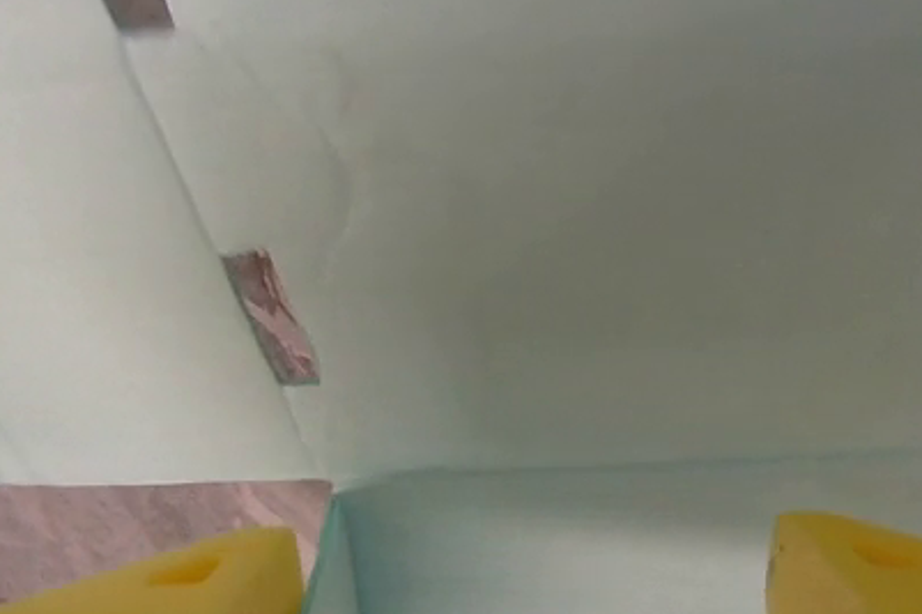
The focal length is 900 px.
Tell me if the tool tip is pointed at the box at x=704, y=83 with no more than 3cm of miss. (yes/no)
no
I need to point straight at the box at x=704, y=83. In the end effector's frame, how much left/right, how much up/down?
right: 0.6in, then up: 2.0in
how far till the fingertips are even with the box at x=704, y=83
0.2in
